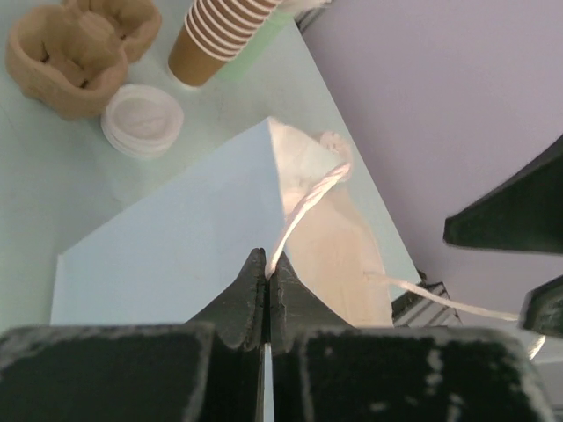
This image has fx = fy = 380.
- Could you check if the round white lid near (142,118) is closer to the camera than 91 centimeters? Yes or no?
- yes
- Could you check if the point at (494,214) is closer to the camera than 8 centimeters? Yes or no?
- no
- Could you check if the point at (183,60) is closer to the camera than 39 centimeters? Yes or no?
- no
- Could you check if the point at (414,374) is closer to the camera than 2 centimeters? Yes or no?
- no
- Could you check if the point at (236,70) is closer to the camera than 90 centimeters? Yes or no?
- yes
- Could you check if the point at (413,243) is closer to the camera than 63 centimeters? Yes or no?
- no
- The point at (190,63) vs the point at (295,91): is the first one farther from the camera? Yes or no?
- no
